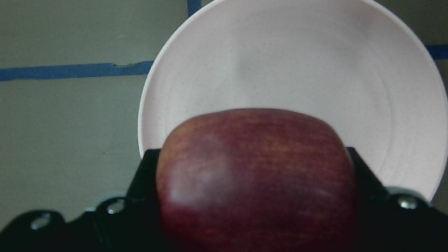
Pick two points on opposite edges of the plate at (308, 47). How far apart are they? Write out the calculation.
Actual size ≈ 18.3 cm
Edge pixels: (157, 57), (447, 102)
Size in the image = √((447 − 157)² + (102 − 57)²) = 293 px
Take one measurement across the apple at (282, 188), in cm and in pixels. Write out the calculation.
Actual size ≈ 6.6 cm
Edge pixels: (156, 188), (355, 188)
Size in the image = 355 − 156 = 199 px
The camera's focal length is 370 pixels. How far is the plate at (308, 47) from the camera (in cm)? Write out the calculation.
Distance from the camera = focal length × actual size ÷ size in the image = 370 × 18.3 ÷ 293 = 23.1 cm
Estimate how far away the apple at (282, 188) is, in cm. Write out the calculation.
Distance from the camera = focal length × actual size ÷ size in the image = 370 × 6.6 ÷ 199 = 12.3 cm
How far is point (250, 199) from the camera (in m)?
0.114
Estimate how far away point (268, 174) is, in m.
0.117
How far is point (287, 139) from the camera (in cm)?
12.4
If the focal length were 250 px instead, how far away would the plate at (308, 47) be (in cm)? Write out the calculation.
Distance from the camera = focal length × actual size ÷ size in the image = 250 × 18.3 ÷ 293 = 15.6 cm
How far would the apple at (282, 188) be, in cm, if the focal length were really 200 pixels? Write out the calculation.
Distance from the camera = focal length × actual size ÷ size in the image = 200 × 6.6 ÷ 199 = 6.6 cm
